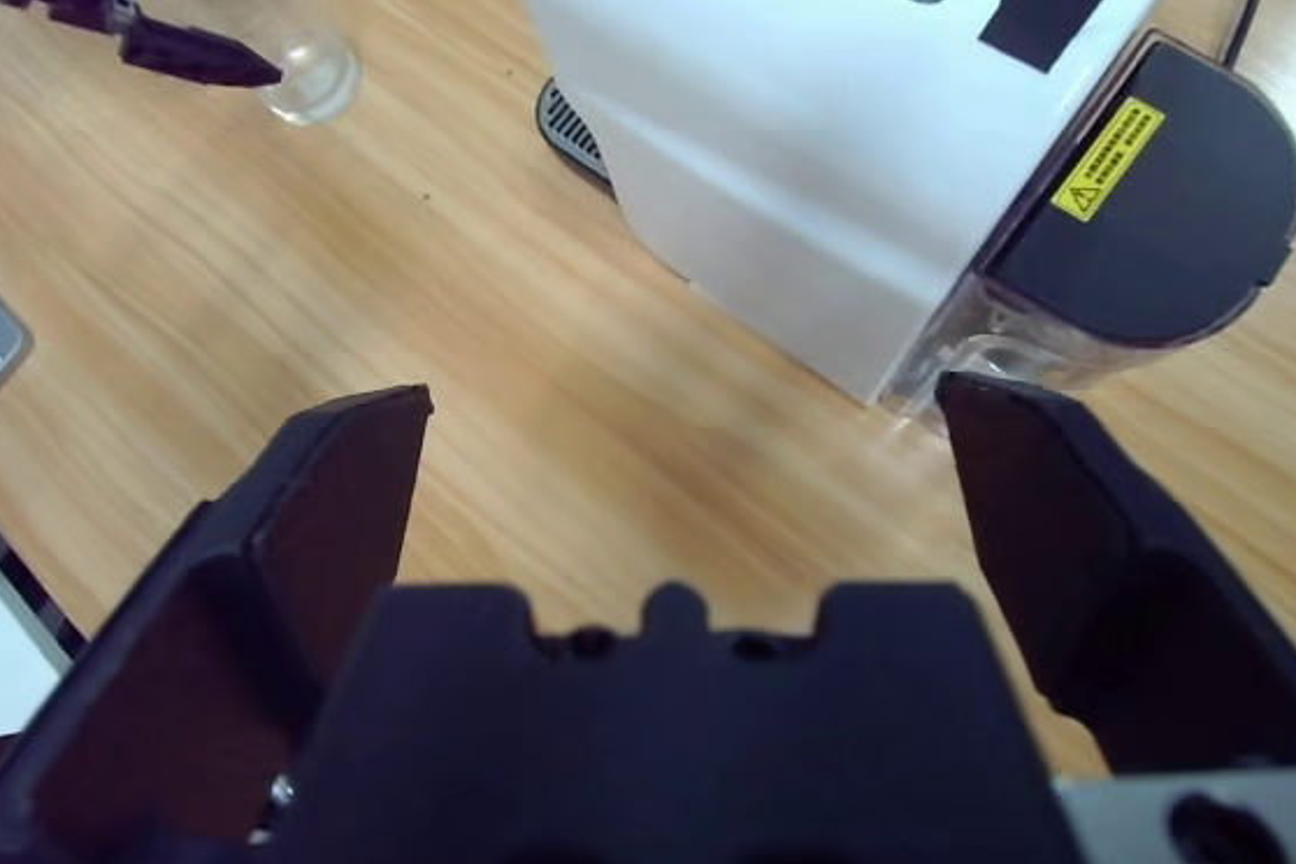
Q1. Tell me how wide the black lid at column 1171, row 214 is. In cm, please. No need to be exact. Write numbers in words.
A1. Seven centimetres.

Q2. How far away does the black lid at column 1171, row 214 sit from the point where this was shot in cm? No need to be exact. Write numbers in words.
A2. Twenty-one centimetres.

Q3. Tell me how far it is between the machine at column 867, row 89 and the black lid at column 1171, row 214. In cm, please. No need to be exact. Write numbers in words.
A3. Ten centimetres.

